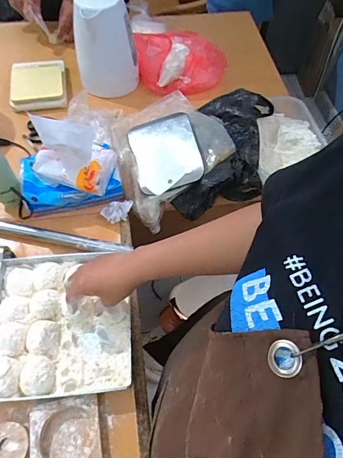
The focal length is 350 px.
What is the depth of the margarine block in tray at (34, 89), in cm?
87.1
